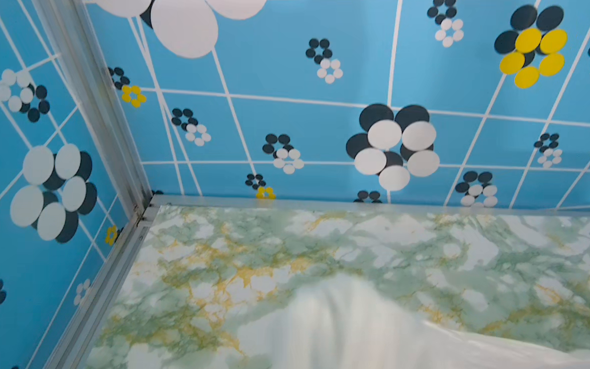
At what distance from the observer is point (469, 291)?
0.497m

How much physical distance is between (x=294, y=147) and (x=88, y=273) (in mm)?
374

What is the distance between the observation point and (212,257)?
0.551 m

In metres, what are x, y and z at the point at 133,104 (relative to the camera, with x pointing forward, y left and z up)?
(0.536, 0.257, 0.123)

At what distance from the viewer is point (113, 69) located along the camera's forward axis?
49.7 cm

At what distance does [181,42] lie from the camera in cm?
46.1

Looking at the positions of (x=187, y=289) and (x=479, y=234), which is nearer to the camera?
(x=187, y=289)

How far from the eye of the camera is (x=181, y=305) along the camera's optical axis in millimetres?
502

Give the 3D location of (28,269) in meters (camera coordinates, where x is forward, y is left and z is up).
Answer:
(0.455, 0.330, -0.094)

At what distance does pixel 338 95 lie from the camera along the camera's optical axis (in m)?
0.501

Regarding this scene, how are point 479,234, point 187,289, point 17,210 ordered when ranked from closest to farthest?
1. point 17,210
2. point 187,289
3. point 479,234

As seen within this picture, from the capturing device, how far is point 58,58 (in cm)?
44.6

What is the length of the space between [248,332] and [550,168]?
0.541m

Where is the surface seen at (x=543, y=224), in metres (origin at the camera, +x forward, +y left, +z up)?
(0.567, -0.422, -0.061)

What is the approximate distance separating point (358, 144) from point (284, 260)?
21.0cm

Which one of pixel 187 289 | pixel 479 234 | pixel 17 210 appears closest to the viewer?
pixel 17 210

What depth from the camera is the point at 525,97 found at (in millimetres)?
478

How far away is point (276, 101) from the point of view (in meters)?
0.515

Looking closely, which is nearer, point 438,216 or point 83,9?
point 83,9

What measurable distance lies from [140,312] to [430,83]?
1.665 feet

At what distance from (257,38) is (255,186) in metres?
0.268

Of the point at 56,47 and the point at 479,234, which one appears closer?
the point at 56,47

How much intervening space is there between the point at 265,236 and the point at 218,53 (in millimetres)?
281
